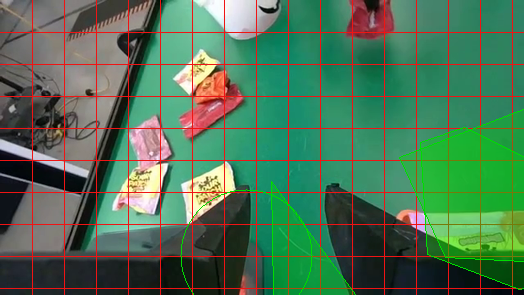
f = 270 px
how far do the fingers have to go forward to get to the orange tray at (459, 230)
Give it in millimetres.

around 62 mm

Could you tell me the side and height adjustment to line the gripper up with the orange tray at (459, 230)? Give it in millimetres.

129 mm to the right and 63 mm down

